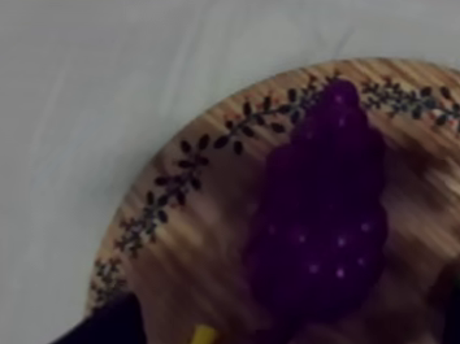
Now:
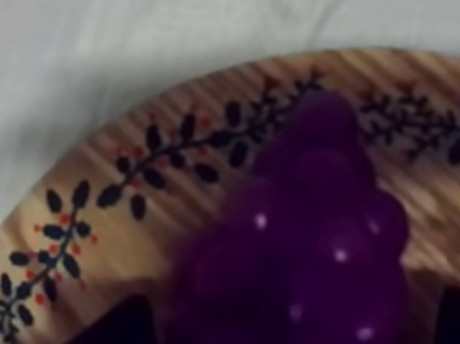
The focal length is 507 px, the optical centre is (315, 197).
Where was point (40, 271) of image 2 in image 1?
[175, 188]
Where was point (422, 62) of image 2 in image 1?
[396, 65]
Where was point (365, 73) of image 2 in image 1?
[365, 72]
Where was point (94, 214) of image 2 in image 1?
[211, 153]
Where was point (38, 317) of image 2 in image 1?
[171, 216]
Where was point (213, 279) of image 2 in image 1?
[287, 161]
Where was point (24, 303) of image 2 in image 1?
[162, 208]
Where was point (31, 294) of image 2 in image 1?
[168, 202]
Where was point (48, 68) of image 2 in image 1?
[177, 72]
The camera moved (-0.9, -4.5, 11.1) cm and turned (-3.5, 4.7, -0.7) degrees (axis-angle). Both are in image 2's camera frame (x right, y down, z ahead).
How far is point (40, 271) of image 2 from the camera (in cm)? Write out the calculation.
Match in image 1: (175, 188)
Lens distortion: too large to triangulate
Estimated depth: about 14.0 cm
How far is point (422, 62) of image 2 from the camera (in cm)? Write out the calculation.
Match in image 1: (396, 65)
Lens distortion: too large to triangulate
Estimated depth: about 13.7 cm
